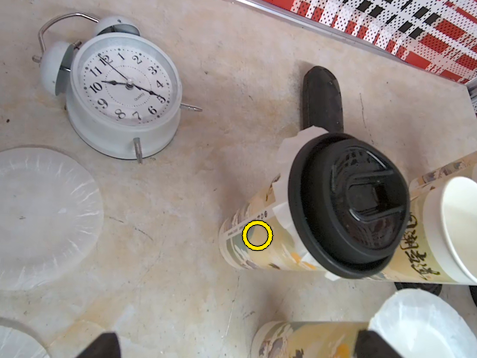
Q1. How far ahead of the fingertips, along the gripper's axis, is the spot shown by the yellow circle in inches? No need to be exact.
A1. 5 in

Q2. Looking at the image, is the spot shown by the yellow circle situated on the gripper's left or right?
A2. right

